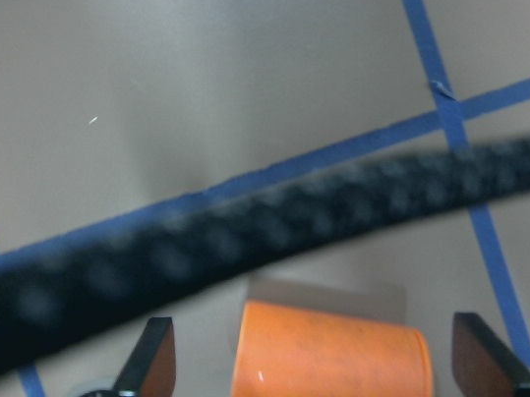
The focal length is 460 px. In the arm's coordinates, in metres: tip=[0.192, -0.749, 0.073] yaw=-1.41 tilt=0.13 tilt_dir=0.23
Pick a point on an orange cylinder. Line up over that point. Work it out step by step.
Orange cylinder: at (330, 353)
Going straight down, the gripper lands at: (301, 279)
Error right in the picture ≈ 0.010 m
Error up in the picture ≈ -0.022 m
Picture right, in the arm's axes = (cos(yaw), sin(yaw)) = (cos(-1.41), sin(-1.41)) = (0.160, -0.987)
Picture up, in the arm's axes = (-sin(yaw), cos(yaw)) = (0.987, 0.160)
Move = error right × picture right + error up × picture up = 0.010 × (0.160, -0.987) + (-0.022) × (0.987, 0.160) = (-0.020, -0.013) m
Target = tip + move = (0.192, -0.749) + (-0.020, -0.013) = (0.172, -0.762) m
Length of the move = √((-0.020)² + (-0.013)²) = 0.024 m
Lined up already (within 0.02 m)? 0.024 ≥ 0.02, so no
